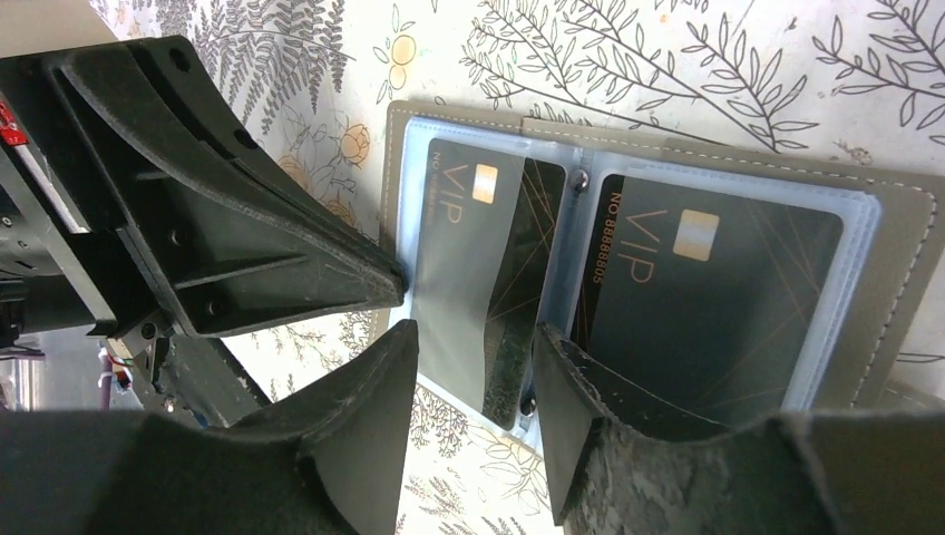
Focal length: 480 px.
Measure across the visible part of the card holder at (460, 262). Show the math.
Actual span ≈ 13.2 cm
Opposite edges: (401, 262), (837, 335)
Apparent span = √((837 - 401)² + (335 - 262)²) = 442 px
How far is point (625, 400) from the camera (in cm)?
8.4
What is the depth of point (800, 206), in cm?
10.2
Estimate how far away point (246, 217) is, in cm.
16.6
